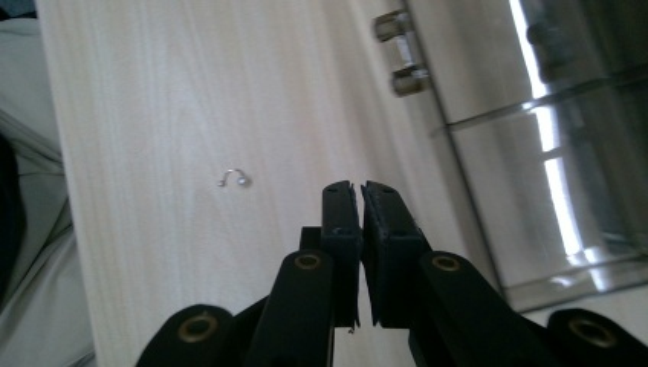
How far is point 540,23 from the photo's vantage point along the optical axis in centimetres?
18.3

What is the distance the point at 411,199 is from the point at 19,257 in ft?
0.96

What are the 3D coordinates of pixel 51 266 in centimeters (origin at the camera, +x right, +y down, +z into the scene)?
(-21.2, 6.5, 25.7)

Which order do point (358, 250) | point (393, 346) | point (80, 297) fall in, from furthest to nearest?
point (80, 297) > point (393, 346) > point (358, 250)

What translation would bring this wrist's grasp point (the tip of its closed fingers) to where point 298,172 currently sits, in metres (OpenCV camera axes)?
(-0.022, -0.012, 0.063)

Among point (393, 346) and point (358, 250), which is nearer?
point (358, 250)

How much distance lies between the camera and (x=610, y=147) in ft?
0.58

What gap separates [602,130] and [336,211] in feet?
0.59

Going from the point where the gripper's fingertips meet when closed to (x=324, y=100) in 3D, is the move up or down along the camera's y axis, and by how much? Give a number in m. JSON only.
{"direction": "up", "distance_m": 0.051}

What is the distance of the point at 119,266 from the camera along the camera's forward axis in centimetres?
17.0

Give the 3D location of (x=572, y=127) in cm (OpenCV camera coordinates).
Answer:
(13.4, -3.0, 17.7)

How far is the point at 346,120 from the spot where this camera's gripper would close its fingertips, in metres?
0.08

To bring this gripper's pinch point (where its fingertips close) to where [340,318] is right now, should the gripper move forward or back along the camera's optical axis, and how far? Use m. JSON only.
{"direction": "back", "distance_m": 0.038}

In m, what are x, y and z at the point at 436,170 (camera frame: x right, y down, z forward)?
(0.060, -0.007, 0.175)

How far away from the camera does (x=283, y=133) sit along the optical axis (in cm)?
17.8

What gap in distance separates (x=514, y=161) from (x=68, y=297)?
0.32 metres

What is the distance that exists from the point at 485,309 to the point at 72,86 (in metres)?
0.22

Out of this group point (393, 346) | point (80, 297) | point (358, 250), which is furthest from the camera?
point (80, 297)

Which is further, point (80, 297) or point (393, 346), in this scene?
point (80, 297)

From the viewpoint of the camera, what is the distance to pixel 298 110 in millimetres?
179

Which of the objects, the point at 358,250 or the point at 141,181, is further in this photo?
the point at 141,181

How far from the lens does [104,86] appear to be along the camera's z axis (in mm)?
180

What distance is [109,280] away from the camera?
0.17m

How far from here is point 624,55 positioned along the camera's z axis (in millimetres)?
181

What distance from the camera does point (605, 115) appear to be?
6.99 inches

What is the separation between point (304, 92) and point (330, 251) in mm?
125

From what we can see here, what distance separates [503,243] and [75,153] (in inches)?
9.07
